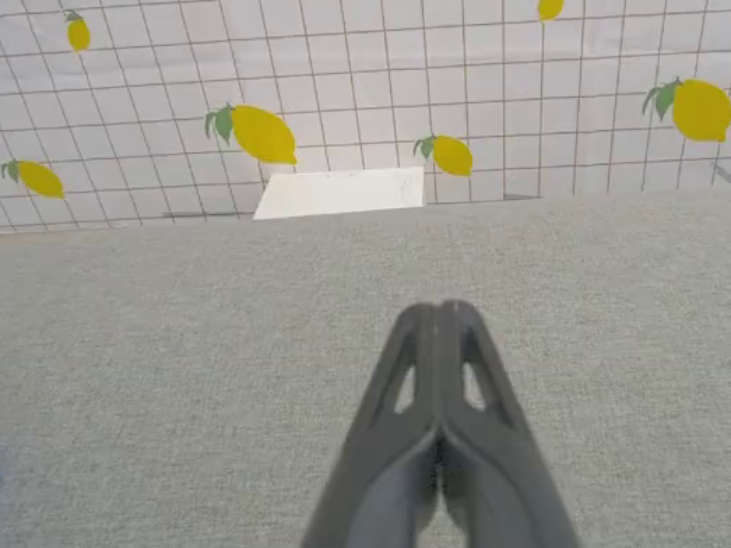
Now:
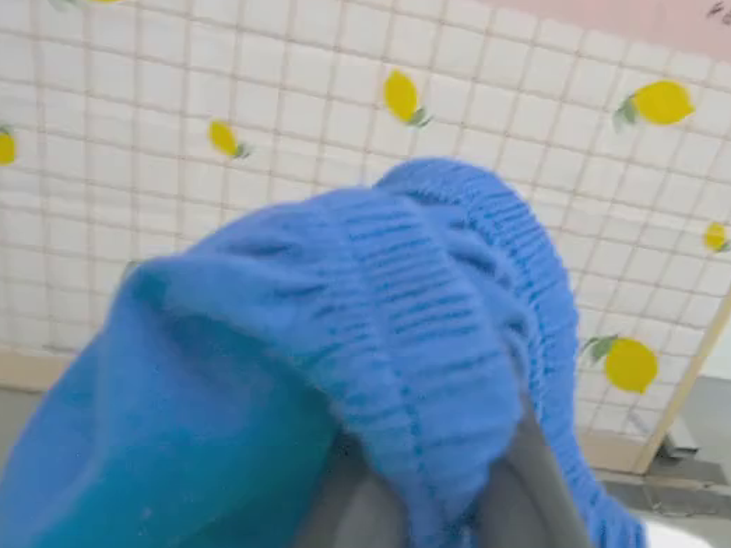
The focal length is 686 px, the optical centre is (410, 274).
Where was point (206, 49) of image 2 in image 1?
out of view
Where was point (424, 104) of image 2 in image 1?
out of view
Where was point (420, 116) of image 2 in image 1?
out of view
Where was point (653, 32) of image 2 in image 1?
out of view
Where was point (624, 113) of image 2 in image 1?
out of view
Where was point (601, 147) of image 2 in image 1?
out of view
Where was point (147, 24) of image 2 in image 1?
out of view
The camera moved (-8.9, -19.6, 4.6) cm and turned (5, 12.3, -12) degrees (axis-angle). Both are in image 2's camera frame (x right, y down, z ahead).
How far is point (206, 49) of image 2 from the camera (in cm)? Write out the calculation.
Same point in image 1: out of view, so can't triangulate
Estimated depth ≈ 69.5 cm
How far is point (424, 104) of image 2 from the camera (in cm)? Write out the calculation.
Same point in image 1: out of view, so can't triangulate
Estimated depth ≈ 73.3 cm
